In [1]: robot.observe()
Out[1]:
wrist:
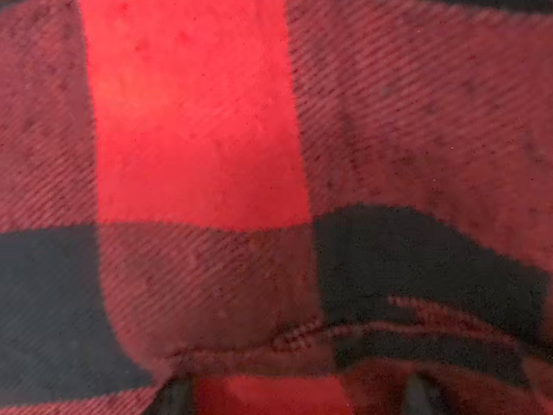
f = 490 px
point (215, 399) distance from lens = 10cm.
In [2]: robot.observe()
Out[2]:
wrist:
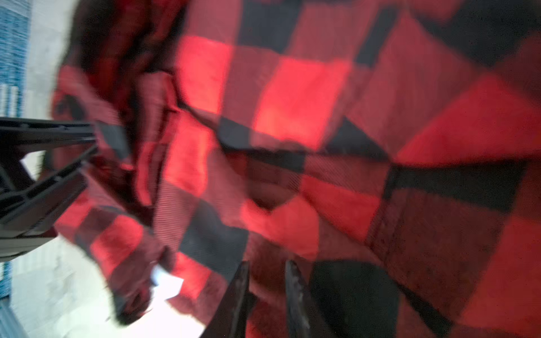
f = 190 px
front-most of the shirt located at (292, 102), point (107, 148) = The shirt located at (292, 102).
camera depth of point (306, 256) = 10cm.
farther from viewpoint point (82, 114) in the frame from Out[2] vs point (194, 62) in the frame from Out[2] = Point (82, 114) in the frame from Out[2].
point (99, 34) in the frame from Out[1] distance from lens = 9cm.
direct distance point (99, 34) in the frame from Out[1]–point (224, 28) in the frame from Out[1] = 2cm.
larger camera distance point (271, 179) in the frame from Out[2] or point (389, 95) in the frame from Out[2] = Point (271, 179) in the frame from Out[2].
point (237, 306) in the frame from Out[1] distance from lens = 10cm.
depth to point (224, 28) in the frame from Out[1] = 9cm.
